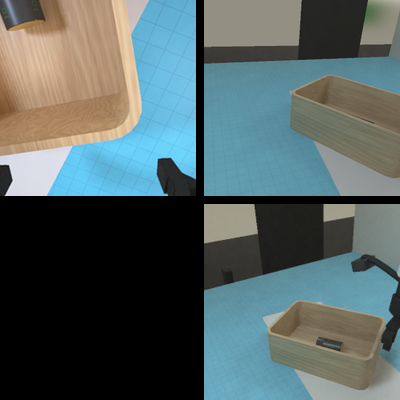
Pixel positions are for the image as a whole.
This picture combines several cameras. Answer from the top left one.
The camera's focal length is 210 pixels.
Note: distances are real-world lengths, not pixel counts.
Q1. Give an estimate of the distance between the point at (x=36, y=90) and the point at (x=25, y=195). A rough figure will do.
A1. 0.14m.

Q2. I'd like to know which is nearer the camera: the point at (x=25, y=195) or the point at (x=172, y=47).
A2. The point at (x=172, y=47).

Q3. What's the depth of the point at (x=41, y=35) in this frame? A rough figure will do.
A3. 0.19m.

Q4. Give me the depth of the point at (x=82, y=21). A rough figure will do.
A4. 0.18m.

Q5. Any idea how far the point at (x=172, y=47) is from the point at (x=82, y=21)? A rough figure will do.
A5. 0.08m.

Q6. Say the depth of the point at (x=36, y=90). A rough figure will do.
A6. 0.21m.

